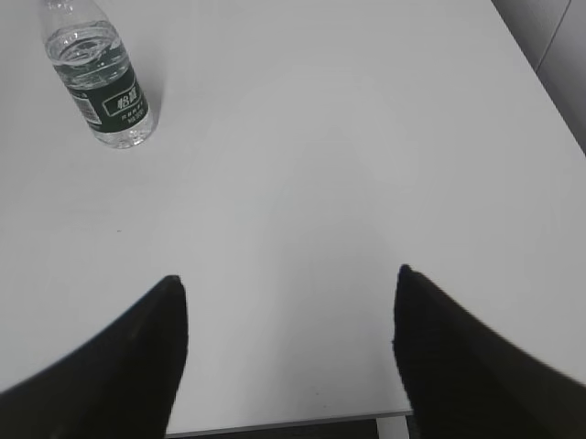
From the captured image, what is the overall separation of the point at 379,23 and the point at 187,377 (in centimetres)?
45.8

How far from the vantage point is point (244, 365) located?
1.056ft

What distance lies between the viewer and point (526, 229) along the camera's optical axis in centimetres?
37.8

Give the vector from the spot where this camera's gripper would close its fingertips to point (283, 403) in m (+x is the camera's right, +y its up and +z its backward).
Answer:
(-0.007, -0.111, -0.185)

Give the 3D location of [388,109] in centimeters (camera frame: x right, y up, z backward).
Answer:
(9.8, 9.8, -46.9)

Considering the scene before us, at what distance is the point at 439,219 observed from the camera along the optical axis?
386 mm

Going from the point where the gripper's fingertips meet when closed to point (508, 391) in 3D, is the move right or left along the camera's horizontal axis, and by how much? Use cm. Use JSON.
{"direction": "right", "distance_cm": 3.3}

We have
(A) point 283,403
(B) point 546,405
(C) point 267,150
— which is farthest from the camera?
(C) point 267,150

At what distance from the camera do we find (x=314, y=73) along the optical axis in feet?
1.668

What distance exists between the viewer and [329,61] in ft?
1.708

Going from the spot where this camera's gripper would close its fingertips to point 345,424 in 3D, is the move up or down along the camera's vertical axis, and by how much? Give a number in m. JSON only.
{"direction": "down", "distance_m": 0.123}

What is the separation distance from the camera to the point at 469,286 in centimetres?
35.0

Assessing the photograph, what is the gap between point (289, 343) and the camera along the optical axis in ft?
1.081

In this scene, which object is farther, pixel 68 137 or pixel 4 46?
pixel 4 46

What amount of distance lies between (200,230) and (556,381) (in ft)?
1.125

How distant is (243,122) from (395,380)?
28.7 cm

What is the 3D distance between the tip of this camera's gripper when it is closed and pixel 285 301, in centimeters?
23.3

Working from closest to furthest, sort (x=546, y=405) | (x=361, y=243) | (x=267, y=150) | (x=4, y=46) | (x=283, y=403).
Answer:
1. (x=546, y=405)
2. (x=283, y=403)
3. (x=361, y=243)
4. (x=267, y=150)
5. (x=4, y=46)

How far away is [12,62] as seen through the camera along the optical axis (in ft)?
1.780

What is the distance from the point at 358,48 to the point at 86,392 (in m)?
0.522

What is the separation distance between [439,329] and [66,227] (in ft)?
1.265

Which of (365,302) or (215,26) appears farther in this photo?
(215,26)

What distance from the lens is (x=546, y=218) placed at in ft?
1.256

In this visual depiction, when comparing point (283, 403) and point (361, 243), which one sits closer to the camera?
point (283, 403)

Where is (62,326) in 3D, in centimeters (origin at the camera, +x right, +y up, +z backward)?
(-17.7, -9.4, -34.5)

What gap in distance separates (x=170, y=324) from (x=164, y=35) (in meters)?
0.535

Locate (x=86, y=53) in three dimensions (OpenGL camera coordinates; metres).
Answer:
(-0.168, 0.121, -0.366)
